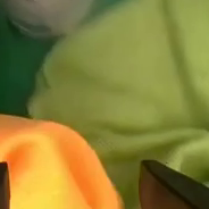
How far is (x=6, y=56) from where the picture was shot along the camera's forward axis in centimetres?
24.7

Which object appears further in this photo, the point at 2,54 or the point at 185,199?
the point at 2,54

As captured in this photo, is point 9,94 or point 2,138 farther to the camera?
point 9,94

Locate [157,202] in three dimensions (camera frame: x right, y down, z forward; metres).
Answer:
(0.013, 0.025, 0.095)

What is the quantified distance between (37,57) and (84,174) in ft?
0.346

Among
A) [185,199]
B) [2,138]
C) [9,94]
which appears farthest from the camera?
[9,94]

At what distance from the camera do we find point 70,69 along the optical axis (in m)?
0.251

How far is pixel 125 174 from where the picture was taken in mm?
247

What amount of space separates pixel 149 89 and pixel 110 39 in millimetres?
43

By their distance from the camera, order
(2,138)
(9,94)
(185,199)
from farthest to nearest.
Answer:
1. (9,94)
2. (2,138)
3. (185,199)

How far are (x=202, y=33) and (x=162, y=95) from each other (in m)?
0.050

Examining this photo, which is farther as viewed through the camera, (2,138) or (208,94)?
(208,94)

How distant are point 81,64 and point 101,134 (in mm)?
49

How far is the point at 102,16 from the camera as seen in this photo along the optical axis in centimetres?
25.8

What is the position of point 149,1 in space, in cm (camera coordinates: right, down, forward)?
(2.9, -6.9, 26.3)

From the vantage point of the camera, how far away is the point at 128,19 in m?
0.261

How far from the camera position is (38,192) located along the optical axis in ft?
0.531

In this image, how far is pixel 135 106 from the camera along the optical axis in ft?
0.843

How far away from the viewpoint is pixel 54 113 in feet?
0.817

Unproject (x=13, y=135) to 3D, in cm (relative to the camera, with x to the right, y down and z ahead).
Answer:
(-4.0, 1.4, 15.8)

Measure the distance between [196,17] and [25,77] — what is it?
0.122 metres

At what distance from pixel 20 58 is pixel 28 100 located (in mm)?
29

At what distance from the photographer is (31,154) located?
159mm
